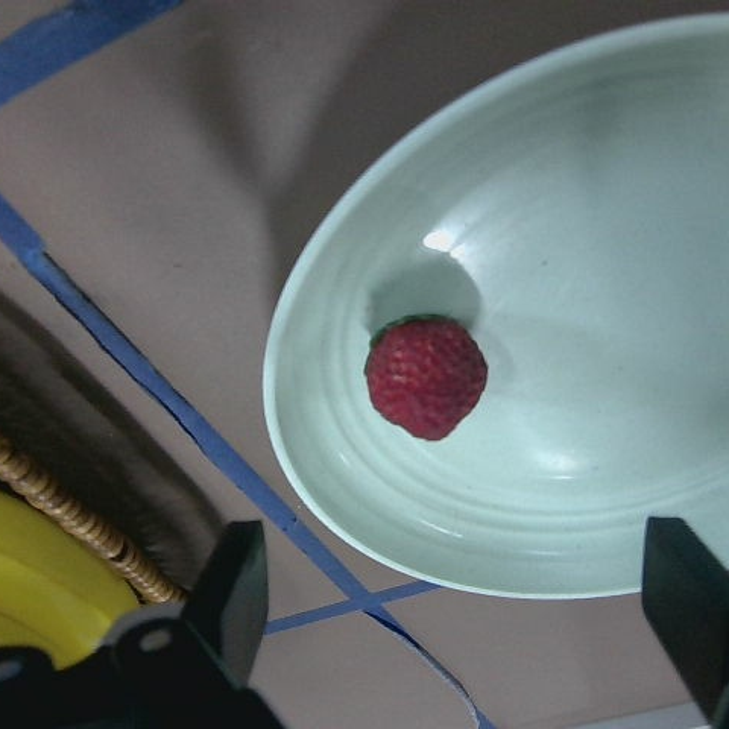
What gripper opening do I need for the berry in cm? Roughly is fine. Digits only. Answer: 3
